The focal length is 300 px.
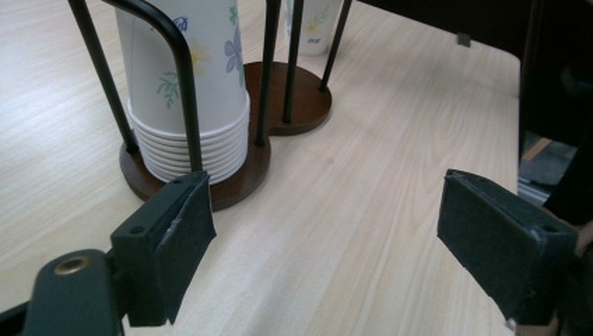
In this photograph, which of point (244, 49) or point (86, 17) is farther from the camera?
point (244, 49)

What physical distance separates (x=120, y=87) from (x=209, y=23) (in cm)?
18.8

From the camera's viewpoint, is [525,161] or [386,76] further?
[525,161]

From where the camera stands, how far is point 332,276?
0.185 metres

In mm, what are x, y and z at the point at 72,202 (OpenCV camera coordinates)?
(-144, 22, 193)

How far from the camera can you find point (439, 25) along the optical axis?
0.534 metres

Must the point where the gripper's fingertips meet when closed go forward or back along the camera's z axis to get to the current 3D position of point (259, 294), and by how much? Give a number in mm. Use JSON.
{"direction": "forward", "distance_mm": 57}

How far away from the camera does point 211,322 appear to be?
15.8 cm

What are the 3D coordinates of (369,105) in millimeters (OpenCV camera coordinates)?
(76, -65, 315)

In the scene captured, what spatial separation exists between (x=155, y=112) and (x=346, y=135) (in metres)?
0.168

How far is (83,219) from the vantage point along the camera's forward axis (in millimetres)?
187

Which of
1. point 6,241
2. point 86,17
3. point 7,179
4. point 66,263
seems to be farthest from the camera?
point 7,179

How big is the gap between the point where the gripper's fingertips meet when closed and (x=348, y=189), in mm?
124

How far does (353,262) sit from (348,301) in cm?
2.5

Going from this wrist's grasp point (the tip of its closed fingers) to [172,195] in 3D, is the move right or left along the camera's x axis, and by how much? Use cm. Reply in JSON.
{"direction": "left", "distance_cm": 4.2}

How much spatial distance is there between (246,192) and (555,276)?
0.562 ft

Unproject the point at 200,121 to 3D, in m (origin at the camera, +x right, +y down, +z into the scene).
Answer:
(-0.052, -0.025, 0.163)

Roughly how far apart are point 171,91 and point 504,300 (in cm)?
15.2

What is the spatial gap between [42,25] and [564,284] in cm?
46.1

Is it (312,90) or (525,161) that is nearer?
(312,90)

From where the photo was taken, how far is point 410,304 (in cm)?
18.0

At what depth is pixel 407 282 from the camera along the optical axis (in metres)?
0.189

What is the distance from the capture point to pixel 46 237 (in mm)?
176

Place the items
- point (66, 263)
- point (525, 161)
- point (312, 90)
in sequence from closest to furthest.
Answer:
point (66, 263) < point (312, 90) < point (525, 161)

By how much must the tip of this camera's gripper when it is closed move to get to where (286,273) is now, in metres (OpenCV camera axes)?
(-0.016, 0.056, 0.068)

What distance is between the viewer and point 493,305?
186 millimetres

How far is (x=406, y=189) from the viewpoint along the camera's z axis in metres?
0.242
